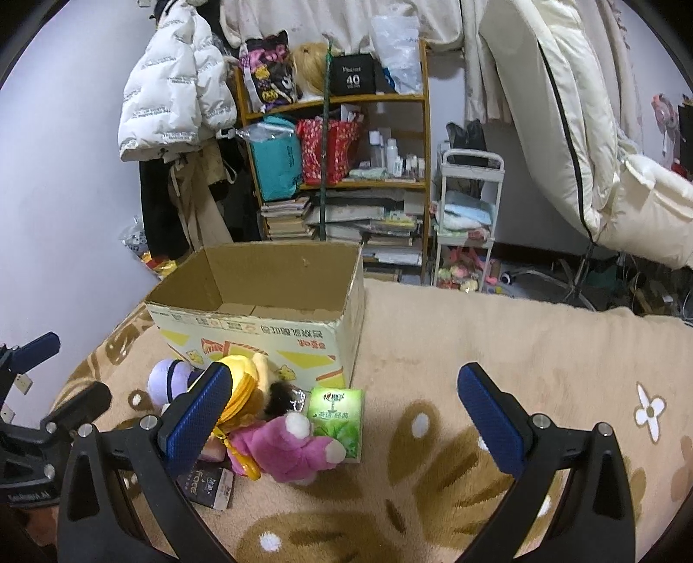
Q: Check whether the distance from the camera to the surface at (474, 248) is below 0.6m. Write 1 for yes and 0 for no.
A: 0
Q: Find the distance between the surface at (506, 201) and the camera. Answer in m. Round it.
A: It's roughly 1.05m from the lens.
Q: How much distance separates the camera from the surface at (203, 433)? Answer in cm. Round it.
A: 7cm from the camera.
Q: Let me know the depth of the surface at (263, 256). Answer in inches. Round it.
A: I'd estimate 14in.
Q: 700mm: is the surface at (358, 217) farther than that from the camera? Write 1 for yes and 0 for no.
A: 1
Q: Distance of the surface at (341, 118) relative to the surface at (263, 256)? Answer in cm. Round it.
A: Somewhere around 71cm.
